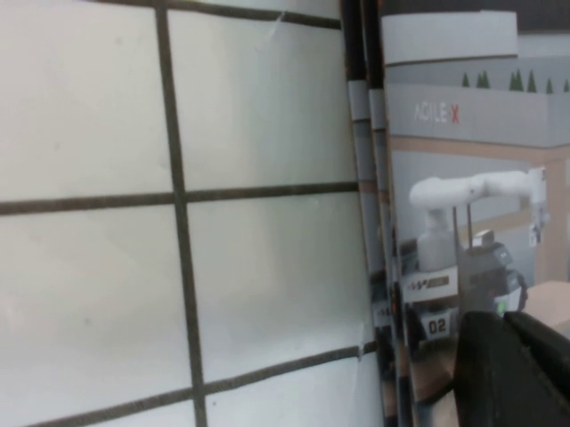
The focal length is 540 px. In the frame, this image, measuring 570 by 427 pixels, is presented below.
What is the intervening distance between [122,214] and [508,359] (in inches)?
3.97

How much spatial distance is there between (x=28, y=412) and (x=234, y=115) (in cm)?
9.6

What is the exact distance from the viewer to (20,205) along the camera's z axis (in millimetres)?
135

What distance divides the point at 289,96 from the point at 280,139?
0.01 m

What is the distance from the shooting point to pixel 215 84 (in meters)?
0.16

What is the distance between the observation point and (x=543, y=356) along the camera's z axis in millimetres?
92

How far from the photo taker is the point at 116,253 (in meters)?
0.14

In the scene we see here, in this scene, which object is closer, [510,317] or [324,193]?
[510,317]

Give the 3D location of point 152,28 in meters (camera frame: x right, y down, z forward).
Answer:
(-0.035, -0.052, 0.148)

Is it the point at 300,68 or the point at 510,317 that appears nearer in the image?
the point at 510,317

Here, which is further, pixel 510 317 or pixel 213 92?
pixel 213 92

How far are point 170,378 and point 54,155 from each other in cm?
6.7

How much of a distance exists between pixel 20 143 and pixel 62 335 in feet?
0.16

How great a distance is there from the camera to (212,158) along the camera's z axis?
156 millimetres

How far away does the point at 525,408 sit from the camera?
0.248 ft

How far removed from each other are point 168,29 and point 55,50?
0.101ft

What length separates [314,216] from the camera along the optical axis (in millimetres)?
171

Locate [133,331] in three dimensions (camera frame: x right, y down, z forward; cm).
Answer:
(-4.0, 3.0, 14.5)

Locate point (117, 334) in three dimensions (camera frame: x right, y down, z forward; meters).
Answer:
(-0.044, 0.030, 0.144)

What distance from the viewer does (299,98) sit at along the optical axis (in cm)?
16.9

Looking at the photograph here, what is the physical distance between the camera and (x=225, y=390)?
0.516 feet
